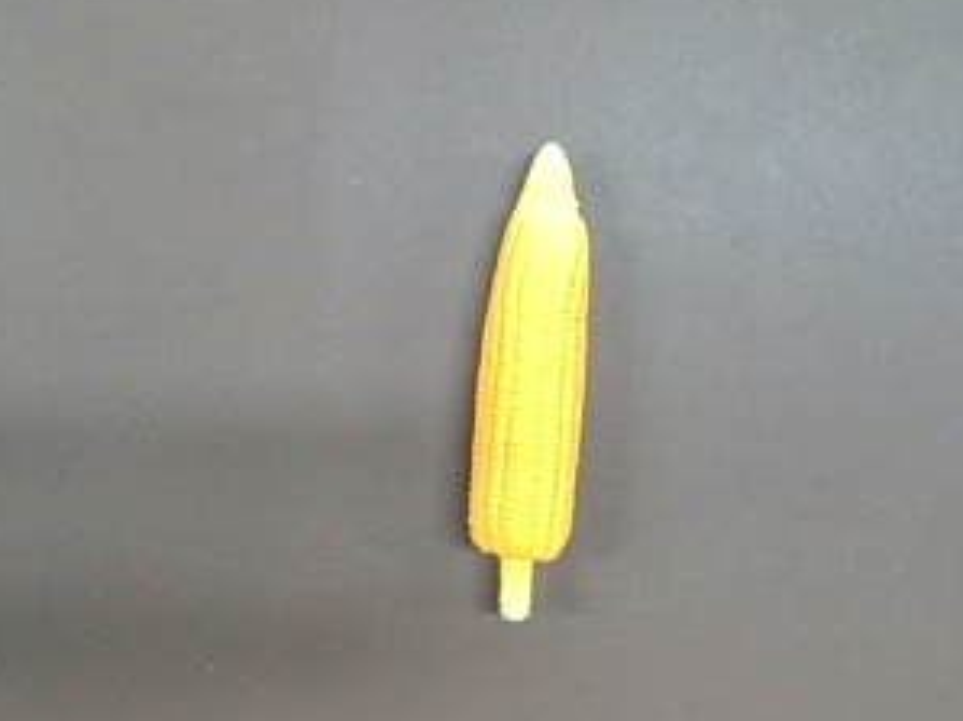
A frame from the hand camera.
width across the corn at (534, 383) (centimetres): 5
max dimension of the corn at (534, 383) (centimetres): 21
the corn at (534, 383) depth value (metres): 0.53
